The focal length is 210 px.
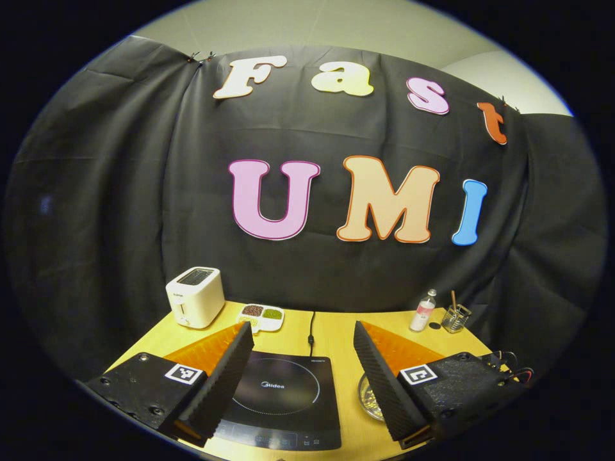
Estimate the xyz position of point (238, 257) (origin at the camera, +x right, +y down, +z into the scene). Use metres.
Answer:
(-0.244, 0.109, 0.691)

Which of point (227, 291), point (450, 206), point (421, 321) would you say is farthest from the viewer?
point (227, 291)

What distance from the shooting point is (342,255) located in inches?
26.05

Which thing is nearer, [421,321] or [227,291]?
[421,321]

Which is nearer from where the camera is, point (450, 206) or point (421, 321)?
point (421, 321)

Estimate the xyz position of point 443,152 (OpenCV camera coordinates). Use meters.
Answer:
(0.498, -0.328, 0.577)

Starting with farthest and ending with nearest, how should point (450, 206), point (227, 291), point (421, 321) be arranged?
point (227, 291) → point (450, 206) → point (421, 321)

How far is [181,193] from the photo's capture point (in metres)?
0.653

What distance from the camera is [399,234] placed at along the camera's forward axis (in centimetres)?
63.4

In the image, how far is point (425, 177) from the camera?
59.4 centimetres

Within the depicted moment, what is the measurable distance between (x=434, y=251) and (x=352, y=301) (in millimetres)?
370

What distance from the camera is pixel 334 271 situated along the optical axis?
26.53 inches

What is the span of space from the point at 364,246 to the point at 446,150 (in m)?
0.521

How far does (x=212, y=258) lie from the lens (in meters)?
0.693

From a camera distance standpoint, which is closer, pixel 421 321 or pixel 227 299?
pixel 421 321

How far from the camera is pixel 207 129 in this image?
2.039ft

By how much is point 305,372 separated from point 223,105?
3.304 ft

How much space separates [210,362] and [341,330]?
2.040 feet

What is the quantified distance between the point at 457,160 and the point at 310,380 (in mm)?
913

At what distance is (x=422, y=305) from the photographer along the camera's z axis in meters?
0.545

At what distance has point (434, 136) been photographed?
1.858 feet

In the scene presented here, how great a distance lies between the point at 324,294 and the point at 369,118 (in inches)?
27.86

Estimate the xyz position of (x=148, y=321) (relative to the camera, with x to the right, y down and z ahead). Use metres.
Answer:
(-0.647, 0.421, 0.569)
